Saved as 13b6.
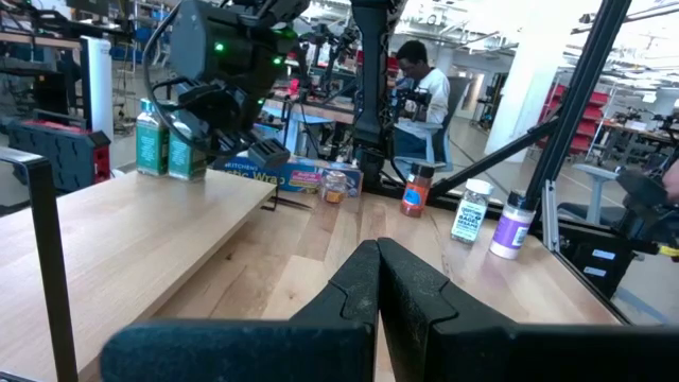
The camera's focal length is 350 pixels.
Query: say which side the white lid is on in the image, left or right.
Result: Right.
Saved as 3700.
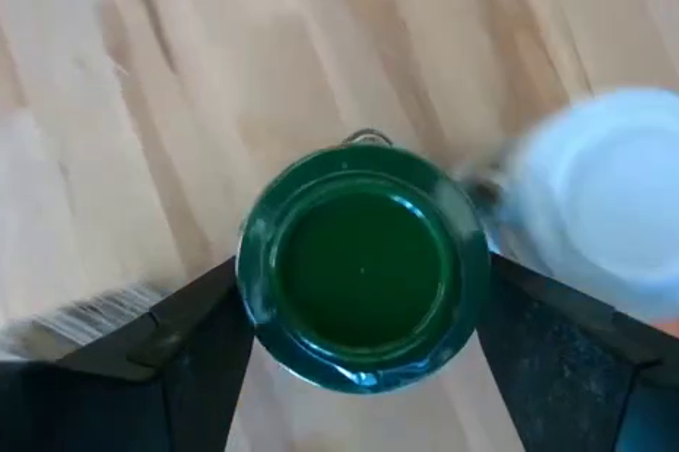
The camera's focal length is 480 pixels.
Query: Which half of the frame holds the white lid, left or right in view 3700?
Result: Right.
